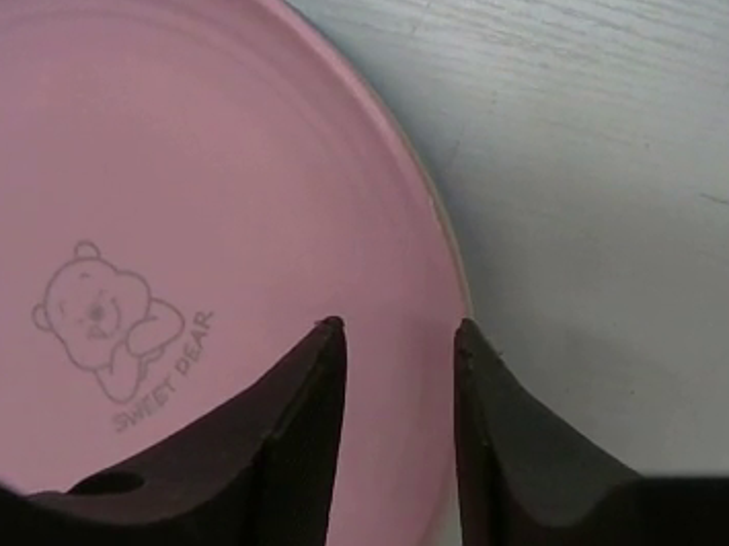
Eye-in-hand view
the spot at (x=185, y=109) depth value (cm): 19.8
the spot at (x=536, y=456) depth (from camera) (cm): 8.5
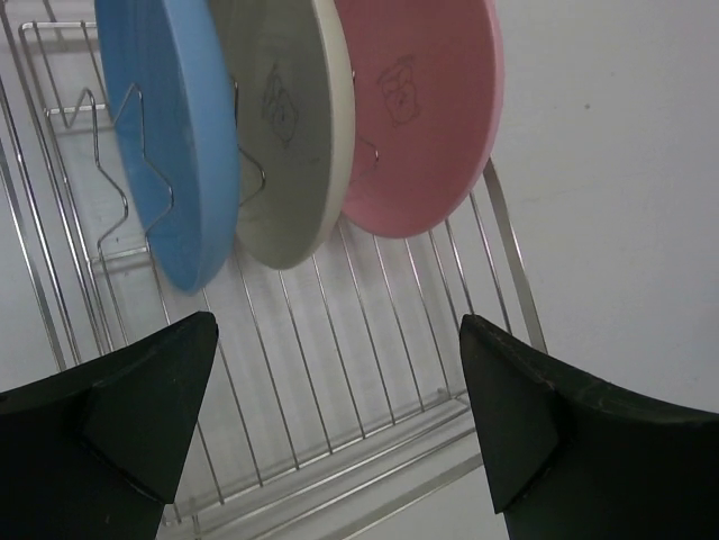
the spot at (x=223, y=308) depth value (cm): 35.8
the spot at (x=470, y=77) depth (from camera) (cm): 24.7
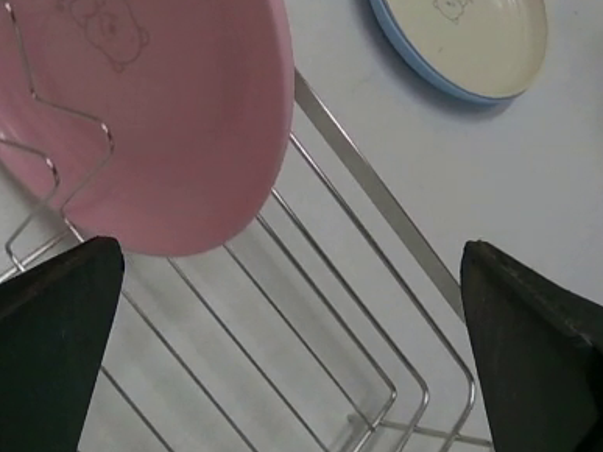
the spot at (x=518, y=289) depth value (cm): 10.9
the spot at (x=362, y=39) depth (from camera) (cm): 46.6
